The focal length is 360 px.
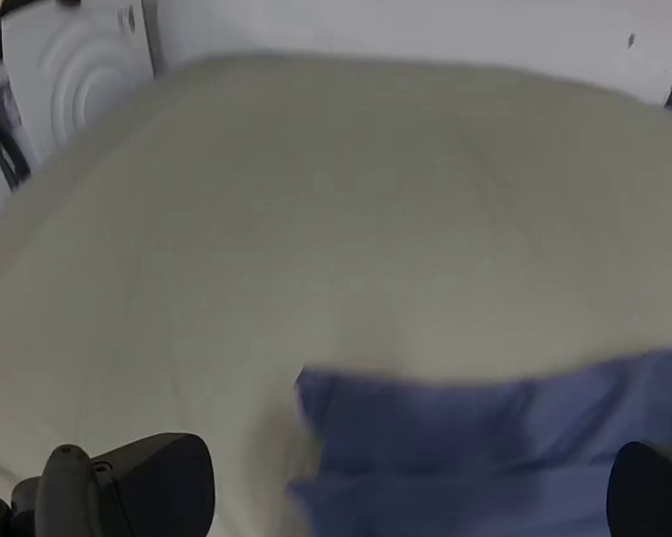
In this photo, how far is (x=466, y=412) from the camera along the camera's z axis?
0.215m

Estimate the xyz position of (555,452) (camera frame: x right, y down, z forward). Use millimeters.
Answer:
(138, 123, 185)

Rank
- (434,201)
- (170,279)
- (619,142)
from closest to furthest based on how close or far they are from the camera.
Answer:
(170,279)
(434,201)
(619,142)

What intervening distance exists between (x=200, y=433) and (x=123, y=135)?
24.90 inches

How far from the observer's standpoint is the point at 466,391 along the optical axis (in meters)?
0.226

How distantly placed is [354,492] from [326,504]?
0.062ft

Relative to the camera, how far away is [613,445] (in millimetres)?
175

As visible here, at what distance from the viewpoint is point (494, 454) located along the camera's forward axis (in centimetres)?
19.3

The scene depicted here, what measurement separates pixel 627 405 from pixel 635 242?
0.227 metres

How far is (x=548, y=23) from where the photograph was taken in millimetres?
780

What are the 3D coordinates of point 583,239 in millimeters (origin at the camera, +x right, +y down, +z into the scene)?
(262, -33, 322)

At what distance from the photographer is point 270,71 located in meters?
0.826

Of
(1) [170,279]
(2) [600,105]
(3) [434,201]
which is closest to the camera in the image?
(1) [170,279]

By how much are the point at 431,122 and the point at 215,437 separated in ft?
1.716

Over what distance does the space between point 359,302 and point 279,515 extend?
173 millimetres

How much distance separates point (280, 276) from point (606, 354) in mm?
290

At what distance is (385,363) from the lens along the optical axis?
0.255 m

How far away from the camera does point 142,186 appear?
0.467 meters

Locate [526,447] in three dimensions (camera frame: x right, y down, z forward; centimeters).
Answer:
(11.7, 11.7, 19.0)

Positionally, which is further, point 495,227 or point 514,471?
point 495,227

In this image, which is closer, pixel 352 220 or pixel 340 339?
pixel 340 339

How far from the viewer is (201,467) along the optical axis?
7.9cm

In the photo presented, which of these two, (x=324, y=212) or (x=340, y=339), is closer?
(x=340, y=339)
